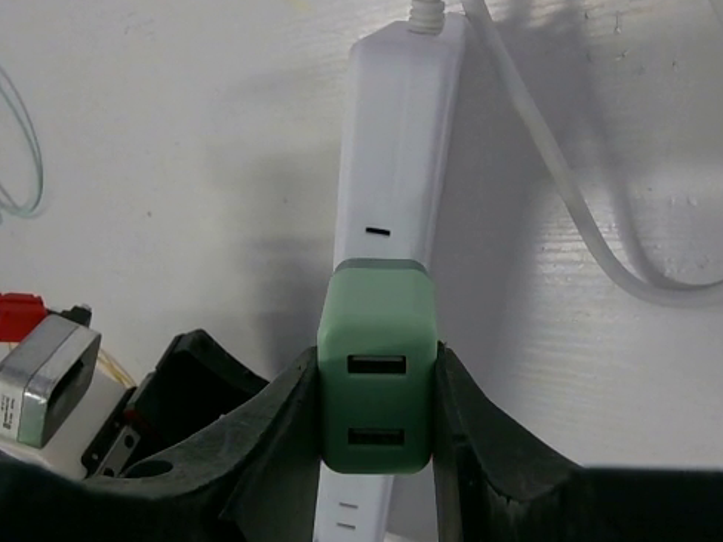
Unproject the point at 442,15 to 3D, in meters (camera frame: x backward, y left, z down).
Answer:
(-0.214, -0.030, -0.094)

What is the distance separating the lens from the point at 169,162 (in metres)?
0.355

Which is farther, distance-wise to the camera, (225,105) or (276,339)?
(276,339)

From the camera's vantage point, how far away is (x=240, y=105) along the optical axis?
0.996ft

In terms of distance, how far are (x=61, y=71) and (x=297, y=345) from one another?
0.234 metres

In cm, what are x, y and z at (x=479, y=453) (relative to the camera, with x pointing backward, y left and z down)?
(-7.6, -1.6, 2.4)

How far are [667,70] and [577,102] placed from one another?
0.031 metres

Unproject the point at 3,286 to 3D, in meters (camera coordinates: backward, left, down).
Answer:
(-0.573, 0.341, 0.015)

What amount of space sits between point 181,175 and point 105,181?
0.082 meters

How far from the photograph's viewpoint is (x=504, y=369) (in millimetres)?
266

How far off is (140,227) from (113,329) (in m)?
0.119

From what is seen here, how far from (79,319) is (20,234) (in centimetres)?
29.7

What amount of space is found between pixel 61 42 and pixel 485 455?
397mm

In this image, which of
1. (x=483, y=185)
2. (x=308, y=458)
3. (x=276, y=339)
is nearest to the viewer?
(x=308, y=458)

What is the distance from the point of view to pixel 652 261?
0.209 meters

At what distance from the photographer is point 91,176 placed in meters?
0.411

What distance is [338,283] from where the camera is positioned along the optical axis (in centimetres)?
14.6

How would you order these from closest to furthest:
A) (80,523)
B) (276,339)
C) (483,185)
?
1. (80,523)
2. (483,185)
3. (276,339)

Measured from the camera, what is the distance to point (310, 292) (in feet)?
1.064

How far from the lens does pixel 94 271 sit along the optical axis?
0.458 m

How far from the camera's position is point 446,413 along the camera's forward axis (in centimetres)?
9.7

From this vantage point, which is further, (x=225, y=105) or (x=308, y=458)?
(x=225, y=105)
